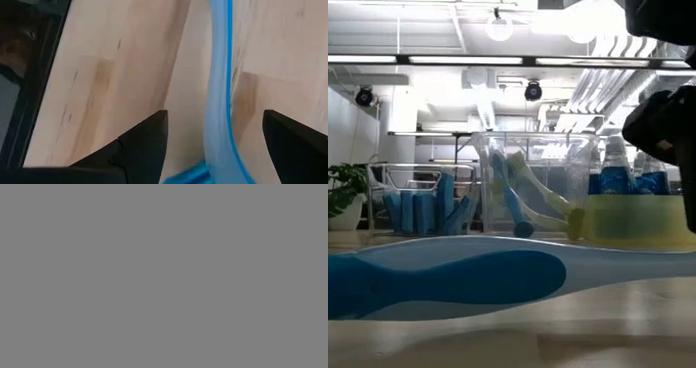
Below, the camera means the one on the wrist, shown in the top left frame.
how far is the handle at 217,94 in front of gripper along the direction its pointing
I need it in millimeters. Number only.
23
